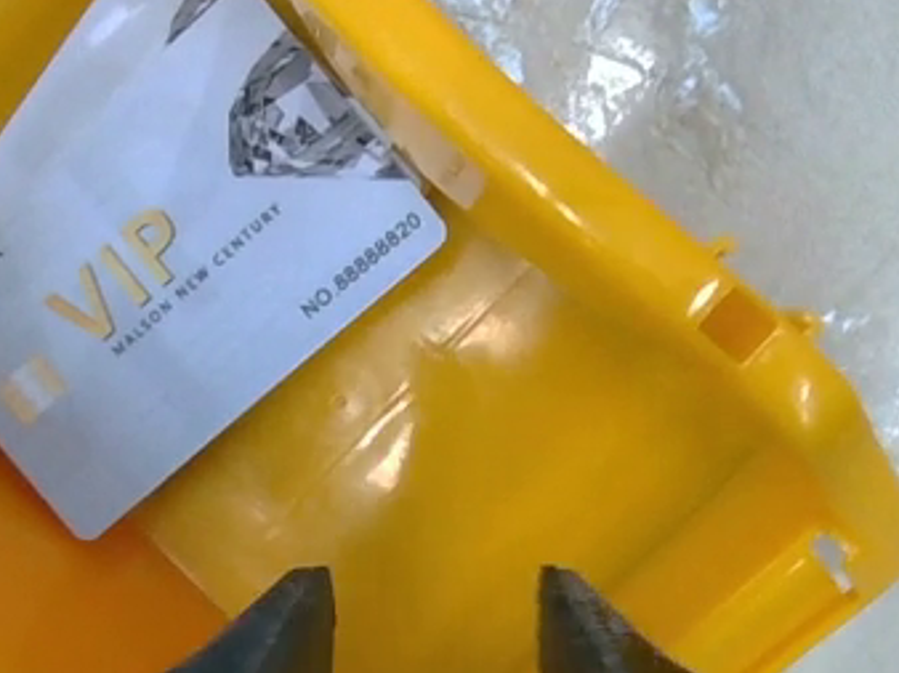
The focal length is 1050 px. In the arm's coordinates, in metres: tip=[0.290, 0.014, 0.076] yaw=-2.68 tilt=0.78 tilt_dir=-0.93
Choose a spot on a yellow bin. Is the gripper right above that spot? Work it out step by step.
Yellow bin: at (570, 395)
Spot straight below the gripper: (486, 526)
Error right in the image: about 0.016 m
Error up in the image: about 0.026 m
Image right, in the arm's axes = (cos(yaw), sin(yaw)) = (cos(-2.68), sin(-2.68)) = (-0.895, -0.445)
Image up, in the arm's axes = (-sin(yaw), cos(yaw)) = (0.445, -0.895)
Move = error right * image right + error up * image up = 0.016 * (-0.895, -0.445) + 0.026 * (0.445, -0.895) = (-0.003, -0.030) m
Target = tip + move = (0.290, 0.014) + (-0.003, -0.030) = (0.287, -0.016) m
Length of the move = sqrt((-0.003)^2 + (-0.030)^2) = 0.030 m
Lined up (within 0.02 m)? 0.030 >= 0.02, so no
